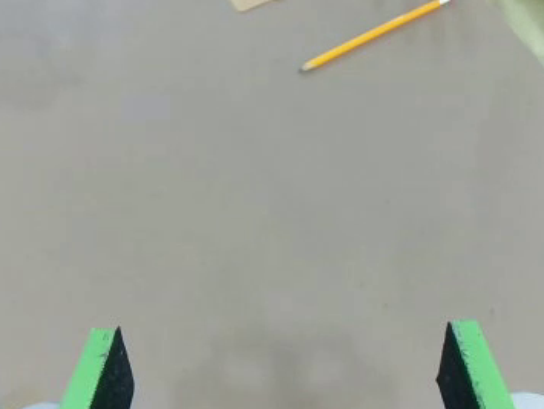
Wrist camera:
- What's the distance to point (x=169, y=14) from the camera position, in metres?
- I'd say 0.525 metres.
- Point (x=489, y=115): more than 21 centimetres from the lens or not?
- Yes
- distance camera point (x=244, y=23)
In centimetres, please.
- The camera is 51.9 centimetres from point (x=244, y=23).
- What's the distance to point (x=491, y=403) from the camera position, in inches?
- It's about 3.9 inches away.
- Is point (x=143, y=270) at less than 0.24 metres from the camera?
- No
